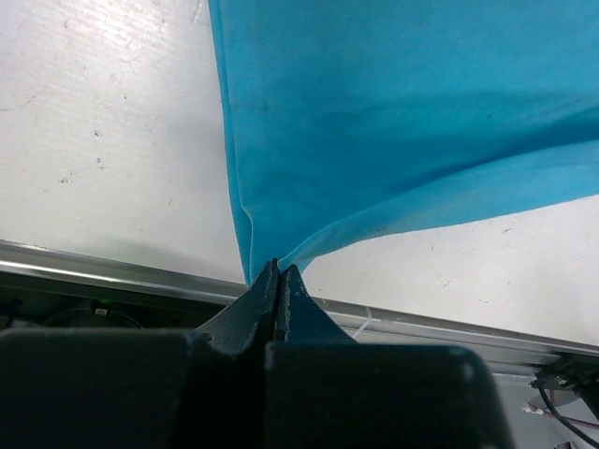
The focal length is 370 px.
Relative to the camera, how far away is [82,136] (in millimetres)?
183

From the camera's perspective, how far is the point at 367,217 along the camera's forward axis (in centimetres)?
23.4

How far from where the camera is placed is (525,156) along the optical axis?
0.228 metres

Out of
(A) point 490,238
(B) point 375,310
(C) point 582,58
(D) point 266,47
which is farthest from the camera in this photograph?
(B) point 375,310

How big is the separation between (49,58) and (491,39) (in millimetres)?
209

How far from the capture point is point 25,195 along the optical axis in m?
0.200

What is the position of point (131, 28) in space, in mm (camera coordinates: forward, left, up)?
(156, 72, 85)

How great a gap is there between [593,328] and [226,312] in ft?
1.606

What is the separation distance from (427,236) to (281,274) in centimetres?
17.4

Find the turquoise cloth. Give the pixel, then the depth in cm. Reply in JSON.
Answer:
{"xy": [393, 112], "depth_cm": 19.7}

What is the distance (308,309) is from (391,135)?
0.142 metres

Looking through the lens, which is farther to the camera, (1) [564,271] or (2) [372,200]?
(1) [564,271]

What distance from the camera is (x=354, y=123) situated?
199 millimetres

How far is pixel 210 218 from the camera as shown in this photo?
230 millimetres

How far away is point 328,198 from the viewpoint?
22.3 cm

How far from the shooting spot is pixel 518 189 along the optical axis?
0.247m

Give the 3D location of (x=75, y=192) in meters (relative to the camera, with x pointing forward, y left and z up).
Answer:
(0.203, 0.125, 0.019)

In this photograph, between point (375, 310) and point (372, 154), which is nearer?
point (372, 154)
